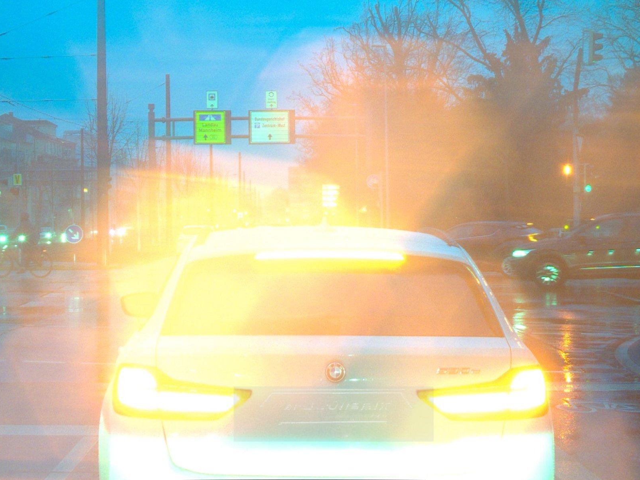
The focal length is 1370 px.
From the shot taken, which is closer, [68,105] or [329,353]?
[329,353]

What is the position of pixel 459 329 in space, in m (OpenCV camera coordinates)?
(0.50, 0.32, 4.96)

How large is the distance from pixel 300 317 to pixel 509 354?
77cm

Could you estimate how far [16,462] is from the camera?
15.7ft

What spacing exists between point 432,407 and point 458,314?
343mm

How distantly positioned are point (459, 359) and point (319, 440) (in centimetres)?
58

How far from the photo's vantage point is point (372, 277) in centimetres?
490

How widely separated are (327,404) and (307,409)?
0.07 m

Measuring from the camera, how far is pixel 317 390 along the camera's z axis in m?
4.88

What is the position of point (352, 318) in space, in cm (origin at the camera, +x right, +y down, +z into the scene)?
(11, 28, 491)

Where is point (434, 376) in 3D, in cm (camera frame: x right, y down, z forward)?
(41, 48, 491)

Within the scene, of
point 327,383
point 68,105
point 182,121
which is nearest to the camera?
point 327,383

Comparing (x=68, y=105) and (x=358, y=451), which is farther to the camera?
(x=68, y=105)

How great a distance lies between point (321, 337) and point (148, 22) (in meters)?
64.9

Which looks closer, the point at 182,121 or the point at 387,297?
the point at 387,297

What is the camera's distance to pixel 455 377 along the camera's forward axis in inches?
194

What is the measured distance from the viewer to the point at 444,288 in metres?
4.91

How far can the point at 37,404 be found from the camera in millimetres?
4794

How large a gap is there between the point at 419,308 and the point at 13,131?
44983 millimetres

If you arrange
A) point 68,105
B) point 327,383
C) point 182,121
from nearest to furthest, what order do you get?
point 327,383
point 68,105
point 182,121

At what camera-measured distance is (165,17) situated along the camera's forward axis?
68.3m

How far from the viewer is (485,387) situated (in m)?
4.86

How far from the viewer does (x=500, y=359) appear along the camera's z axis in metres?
4.94
